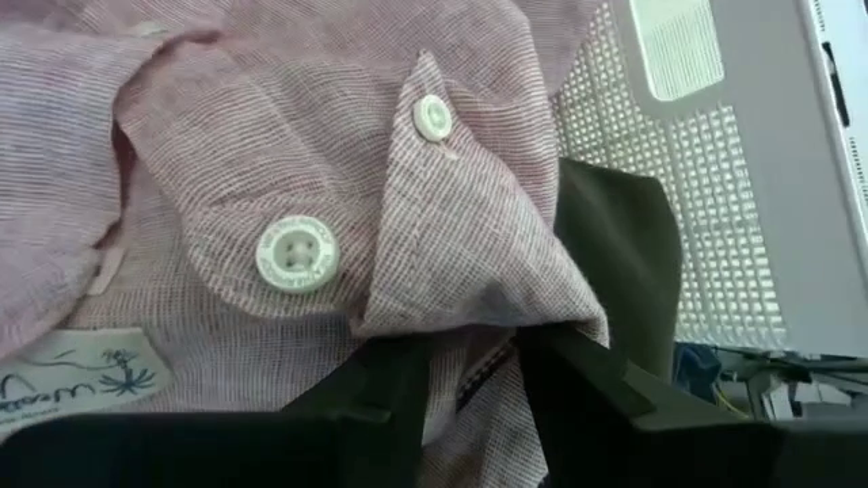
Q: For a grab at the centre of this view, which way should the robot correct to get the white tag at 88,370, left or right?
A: Left.
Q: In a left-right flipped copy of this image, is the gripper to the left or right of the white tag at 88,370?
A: Left.
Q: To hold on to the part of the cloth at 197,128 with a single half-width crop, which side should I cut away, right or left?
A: Right.
